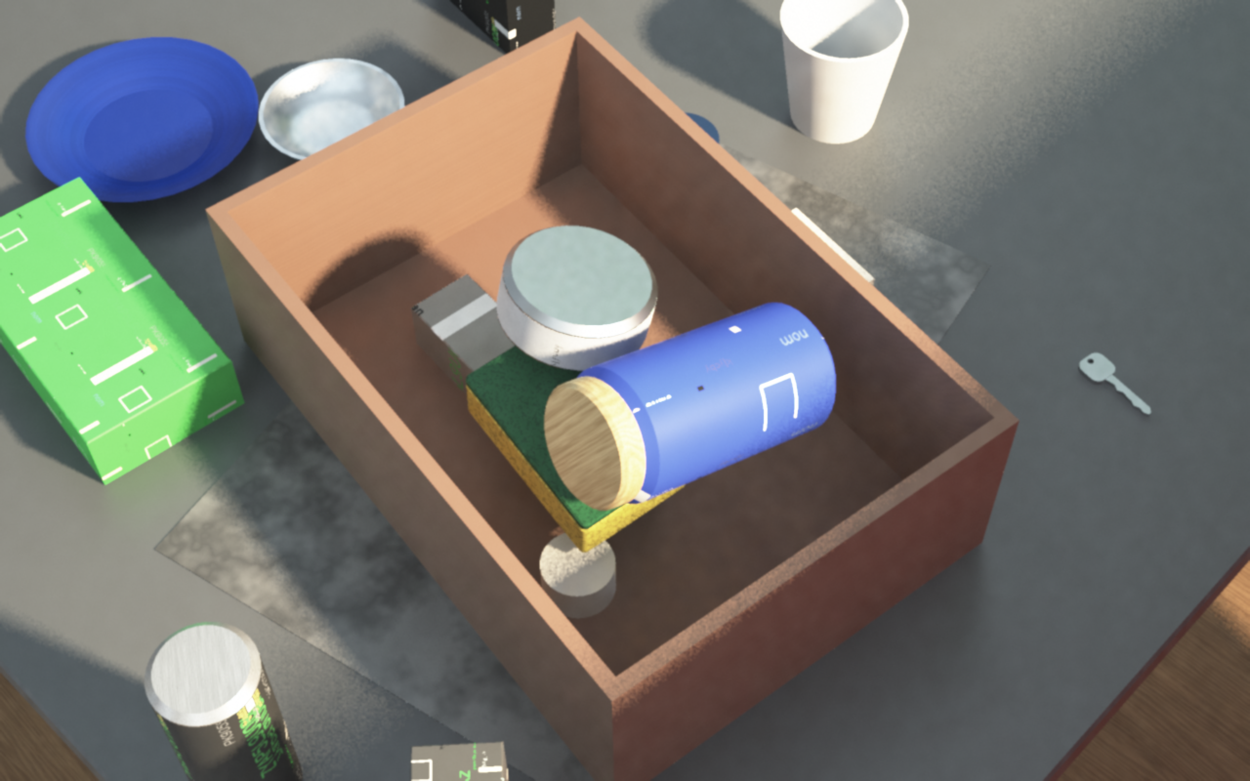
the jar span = 15.6 cm
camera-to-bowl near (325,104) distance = 120.2 cm
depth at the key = 106.4 cm
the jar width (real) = 7.1 cm
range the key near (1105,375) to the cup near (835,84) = 25.1 cm
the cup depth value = 112.8 cm
